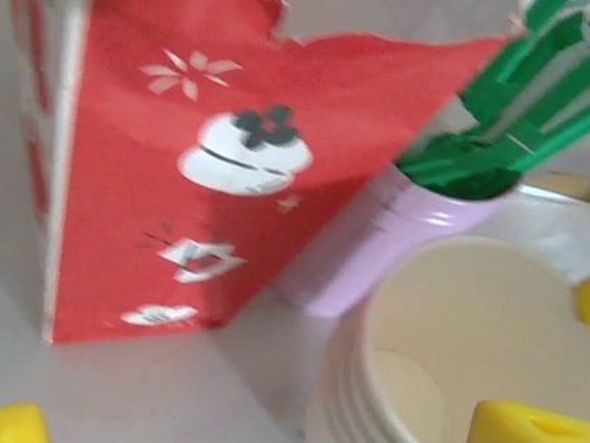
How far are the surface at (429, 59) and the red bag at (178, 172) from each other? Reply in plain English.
Looks like 79 mm.
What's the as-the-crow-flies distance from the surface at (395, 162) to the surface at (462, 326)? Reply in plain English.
My estimate is 78 mm.
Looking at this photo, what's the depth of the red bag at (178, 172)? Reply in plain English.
Roughly 168 mm.
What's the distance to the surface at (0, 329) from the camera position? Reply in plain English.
295 mm.
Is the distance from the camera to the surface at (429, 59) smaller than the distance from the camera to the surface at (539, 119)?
yes
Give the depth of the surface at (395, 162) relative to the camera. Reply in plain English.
It's about 254 mm away.
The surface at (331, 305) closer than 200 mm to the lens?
no
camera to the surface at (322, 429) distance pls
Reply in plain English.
I'd estimate 221 mm.
